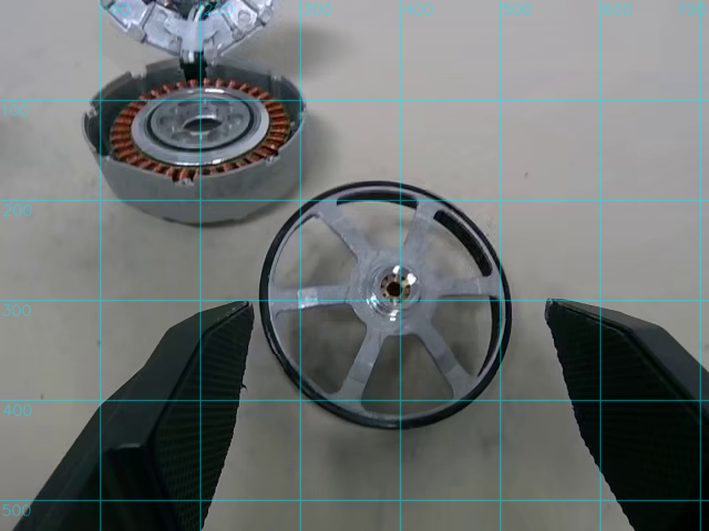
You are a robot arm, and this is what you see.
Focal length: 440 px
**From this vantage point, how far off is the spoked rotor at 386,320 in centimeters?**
13.4

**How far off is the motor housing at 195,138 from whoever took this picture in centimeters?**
18.0

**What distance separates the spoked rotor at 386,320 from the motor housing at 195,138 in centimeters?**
11.2

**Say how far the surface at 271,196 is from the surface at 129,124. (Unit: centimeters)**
6.9

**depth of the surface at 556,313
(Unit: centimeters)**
9.9

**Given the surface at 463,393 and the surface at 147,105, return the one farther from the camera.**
surface at 147,105

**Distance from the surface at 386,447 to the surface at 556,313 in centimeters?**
6.3

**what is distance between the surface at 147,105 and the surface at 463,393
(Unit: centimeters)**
17.5

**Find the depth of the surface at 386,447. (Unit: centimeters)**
12.8

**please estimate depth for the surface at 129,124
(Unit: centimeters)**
18.4

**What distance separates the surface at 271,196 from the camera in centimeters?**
18.3

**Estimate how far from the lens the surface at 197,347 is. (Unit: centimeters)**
7.3

